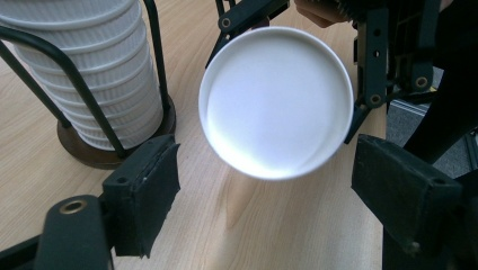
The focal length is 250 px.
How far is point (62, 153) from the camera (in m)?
0.222
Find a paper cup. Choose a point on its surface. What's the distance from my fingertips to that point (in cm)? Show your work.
Where the fingertips would meet: pixel (260, 151), depth: about 11.4 cm
Paper cup: pixel (276, 95), depth: about 11.8 cm
Ahead = object depth - fingertip depth = 11.8 - 11.4 = 0.4 cm
Right of the fingertips: about 0.8 cm
Down from the fingertips: about -2.7 cm
Straight-line distance = sqrt(ahead^2 + right^2 + down^2) = sqrt(0.4^2 + 0.8^2 + (-2.7)^2) = 2.8 cm
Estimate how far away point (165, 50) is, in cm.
31.8
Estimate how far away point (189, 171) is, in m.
0.227
